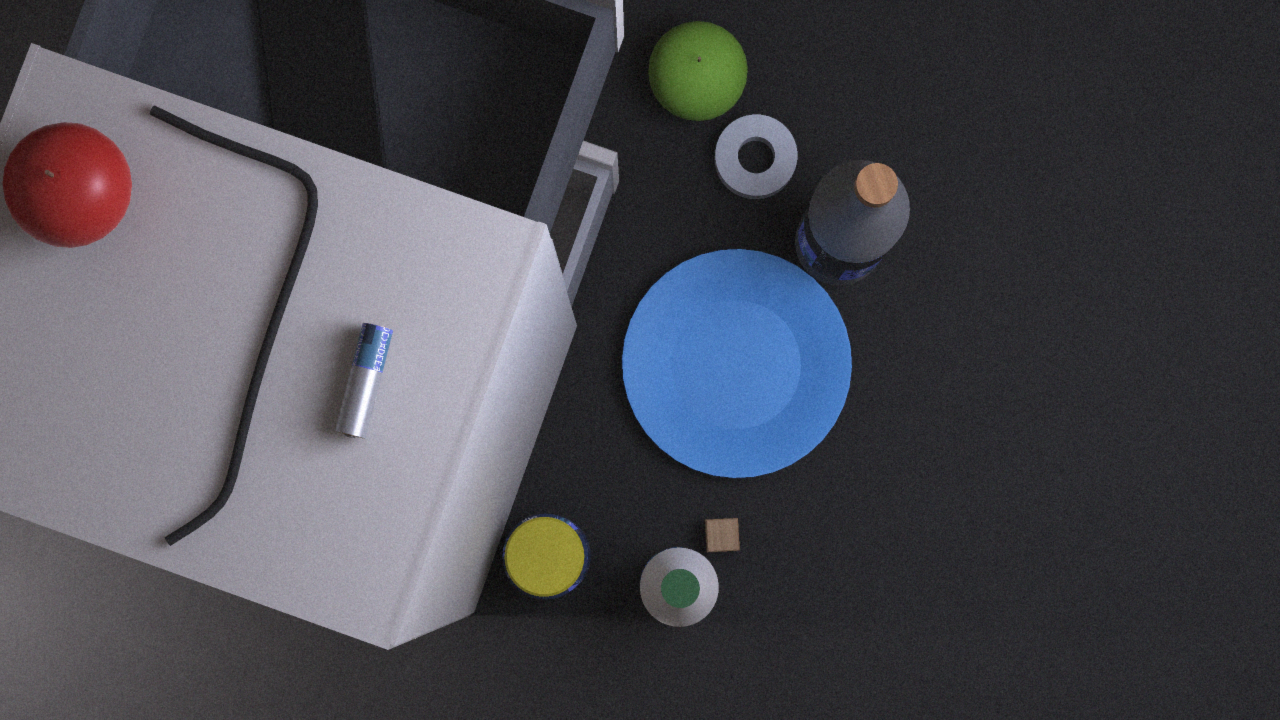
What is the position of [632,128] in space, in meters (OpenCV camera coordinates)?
(-0.007, -0.201, 1.854)

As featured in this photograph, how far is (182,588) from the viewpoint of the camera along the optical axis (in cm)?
182.0

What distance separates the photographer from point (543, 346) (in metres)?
1.552

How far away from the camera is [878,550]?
1.823 m

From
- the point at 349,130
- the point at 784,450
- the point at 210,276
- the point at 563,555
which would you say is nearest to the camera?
the point at 210,276

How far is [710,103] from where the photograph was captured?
179.2 cm

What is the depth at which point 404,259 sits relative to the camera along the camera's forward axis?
4.108 feet

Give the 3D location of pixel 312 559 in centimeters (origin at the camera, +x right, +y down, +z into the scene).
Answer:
(-19.0, 11.5, 123.7)

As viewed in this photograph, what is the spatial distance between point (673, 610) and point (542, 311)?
343mm

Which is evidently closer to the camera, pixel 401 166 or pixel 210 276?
pixel 210 276

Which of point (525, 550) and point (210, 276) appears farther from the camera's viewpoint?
point (525, 550)

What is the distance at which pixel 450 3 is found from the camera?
1401mm

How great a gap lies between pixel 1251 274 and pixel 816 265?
0.386 metres

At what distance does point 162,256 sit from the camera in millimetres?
1252

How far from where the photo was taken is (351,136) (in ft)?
4.575

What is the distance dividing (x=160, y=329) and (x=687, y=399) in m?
0.666

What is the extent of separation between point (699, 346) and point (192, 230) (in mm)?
662
